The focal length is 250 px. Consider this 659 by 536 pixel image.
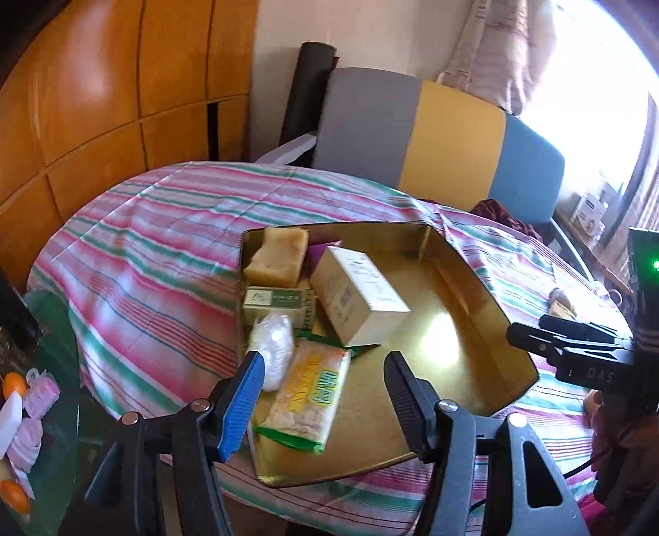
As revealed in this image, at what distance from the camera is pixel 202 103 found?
793 millimetres

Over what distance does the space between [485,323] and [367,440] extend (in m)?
0.20

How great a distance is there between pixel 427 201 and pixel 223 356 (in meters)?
0.66

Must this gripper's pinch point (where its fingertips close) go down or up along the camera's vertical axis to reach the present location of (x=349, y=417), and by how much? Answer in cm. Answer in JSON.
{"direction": "down", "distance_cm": 8.2}

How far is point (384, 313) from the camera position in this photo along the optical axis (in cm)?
21.7

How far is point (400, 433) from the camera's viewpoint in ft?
0.65

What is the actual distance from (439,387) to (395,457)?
3.47 inches

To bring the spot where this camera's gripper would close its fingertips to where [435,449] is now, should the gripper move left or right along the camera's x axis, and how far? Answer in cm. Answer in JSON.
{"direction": "right", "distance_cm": 3.4}

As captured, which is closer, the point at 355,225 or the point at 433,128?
the point at 355,225

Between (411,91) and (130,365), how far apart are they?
1163 millimetres

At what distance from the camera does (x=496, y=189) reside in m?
0.82

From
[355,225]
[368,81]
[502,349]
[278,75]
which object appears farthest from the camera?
[278,75]

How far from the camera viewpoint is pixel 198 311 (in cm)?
26.9

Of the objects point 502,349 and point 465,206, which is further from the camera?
point 465,206

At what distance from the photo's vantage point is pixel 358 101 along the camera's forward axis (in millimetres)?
821

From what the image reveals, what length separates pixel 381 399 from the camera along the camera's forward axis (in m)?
0.22

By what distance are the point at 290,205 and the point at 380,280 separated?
0.27 metres

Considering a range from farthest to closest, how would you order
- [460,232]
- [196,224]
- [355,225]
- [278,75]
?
[278,75] > [460,232] > [196,224] > [355,225]

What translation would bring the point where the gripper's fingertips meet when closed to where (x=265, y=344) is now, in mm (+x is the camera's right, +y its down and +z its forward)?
(-49, 13, 78)

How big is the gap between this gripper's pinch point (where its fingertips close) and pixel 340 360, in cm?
10.0

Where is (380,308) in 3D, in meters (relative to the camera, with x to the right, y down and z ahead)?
(0.049, 0.017, 0.213)

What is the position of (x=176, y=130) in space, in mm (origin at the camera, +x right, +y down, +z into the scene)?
(-585, -626, 734)

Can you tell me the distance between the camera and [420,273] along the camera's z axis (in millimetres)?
351

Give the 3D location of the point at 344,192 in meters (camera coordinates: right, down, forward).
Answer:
(0.044, -0.200, 0.505)

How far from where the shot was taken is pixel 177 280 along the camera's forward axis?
0.979 feet

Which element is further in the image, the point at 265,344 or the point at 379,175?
the point at 379,175

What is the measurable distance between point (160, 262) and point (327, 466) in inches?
13.46
